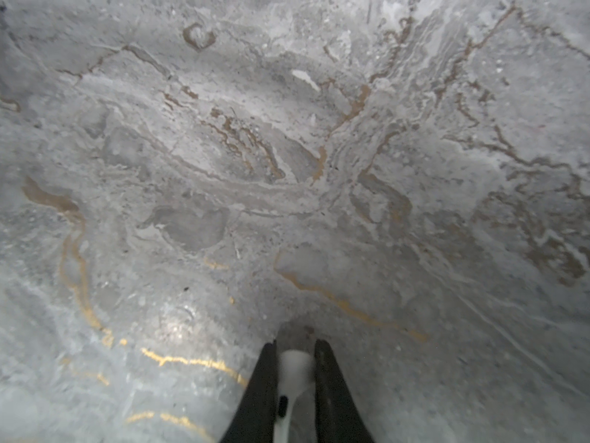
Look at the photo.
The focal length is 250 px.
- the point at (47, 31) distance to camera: 0.109 metres
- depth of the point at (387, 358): 0.102 metres
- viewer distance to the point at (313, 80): 0.107 metres
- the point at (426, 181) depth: 0.105 metres
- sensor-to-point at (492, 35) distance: 0.108 metres
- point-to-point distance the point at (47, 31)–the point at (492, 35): 0.199 metres
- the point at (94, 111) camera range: 0.107 metres
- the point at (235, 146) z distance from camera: 0.106 metres
